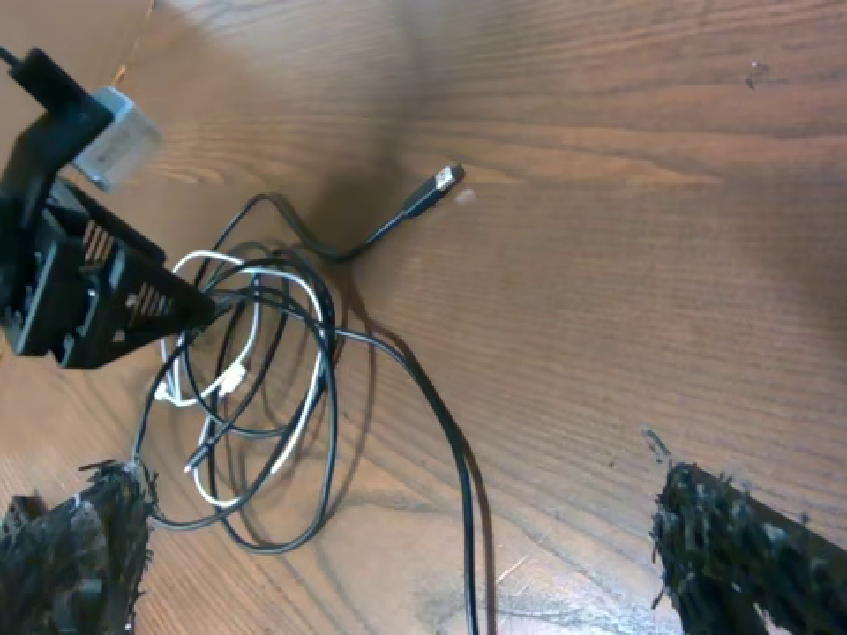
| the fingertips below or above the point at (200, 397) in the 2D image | Below |
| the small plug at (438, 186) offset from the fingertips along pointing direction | 11.1 inches |
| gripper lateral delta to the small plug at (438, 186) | Right: 1.1 inches |
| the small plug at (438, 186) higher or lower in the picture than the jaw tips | Higher |
